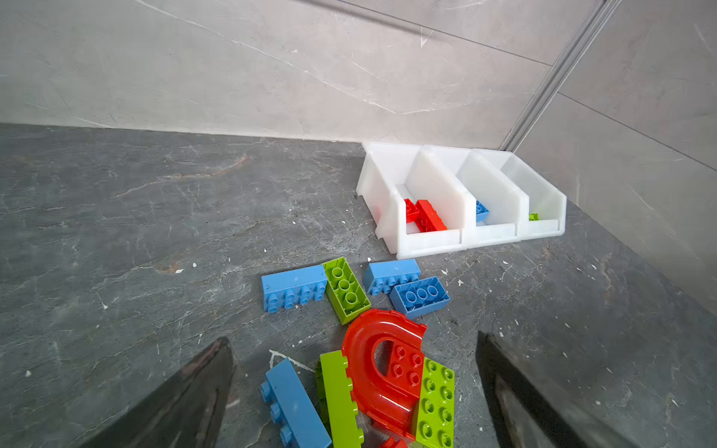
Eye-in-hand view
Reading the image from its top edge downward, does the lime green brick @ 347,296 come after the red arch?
No.
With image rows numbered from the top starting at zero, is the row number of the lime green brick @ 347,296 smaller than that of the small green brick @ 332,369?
Yes.
